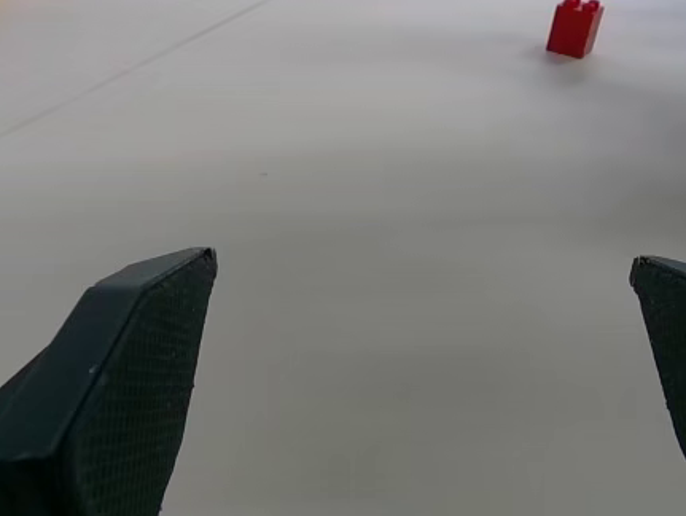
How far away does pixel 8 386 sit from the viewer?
66 millimetres

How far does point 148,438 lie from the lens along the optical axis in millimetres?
76

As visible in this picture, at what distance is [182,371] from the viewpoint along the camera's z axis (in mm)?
89

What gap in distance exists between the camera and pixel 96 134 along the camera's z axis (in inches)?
14.19

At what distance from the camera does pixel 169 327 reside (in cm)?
8.4

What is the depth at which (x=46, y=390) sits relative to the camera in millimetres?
64

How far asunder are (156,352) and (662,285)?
0.072 metres

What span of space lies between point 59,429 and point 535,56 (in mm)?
514

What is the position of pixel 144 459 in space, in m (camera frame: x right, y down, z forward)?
(-0.023, 0.023, 0.075)

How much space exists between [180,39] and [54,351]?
1.537 ft

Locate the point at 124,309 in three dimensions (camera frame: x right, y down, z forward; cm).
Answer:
(-2.5, 0.6, 7.4)

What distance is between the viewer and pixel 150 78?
0.428 metres

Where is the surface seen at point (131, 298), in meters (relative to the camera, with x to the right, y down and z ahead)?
(-0.025, 0.005, 0.076)

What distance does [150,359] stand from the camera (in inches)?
3.01

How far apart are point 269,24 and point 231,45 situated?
61mm

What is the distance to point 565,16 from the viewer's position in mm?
489
